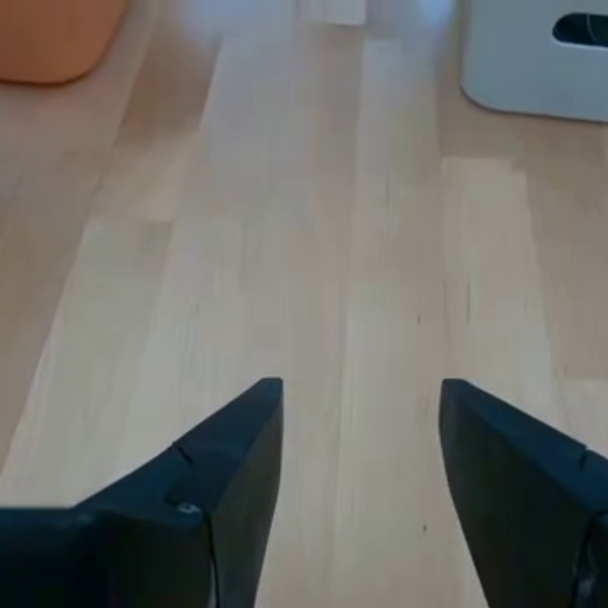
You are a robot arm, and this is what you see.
Operator: Estimate the distance from the fingertips to the orange basket seen at (24, 41).
Robot: about 313 mm
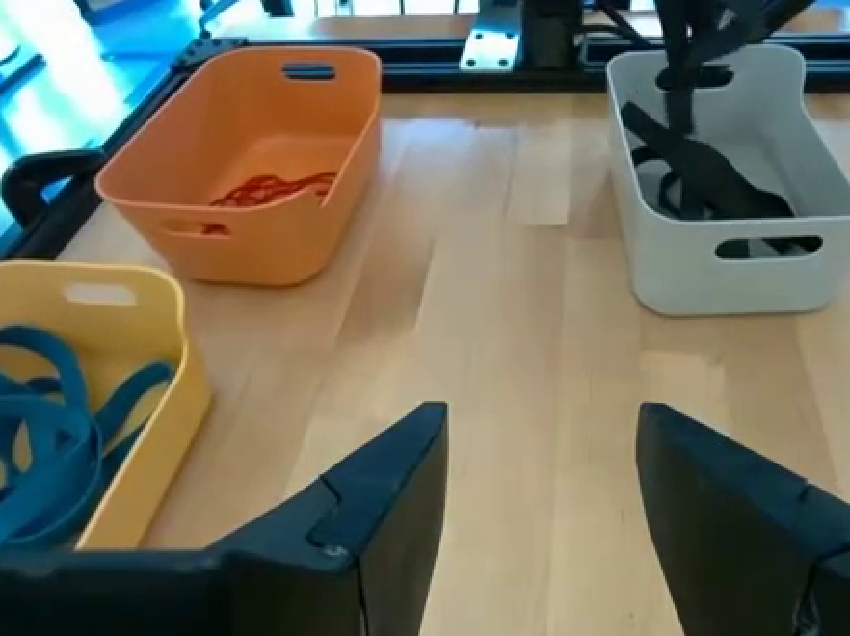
Operator: Estimate the distance from the fingertips to the yellow basket seen at (108, 307).
Robot: about 332 mm
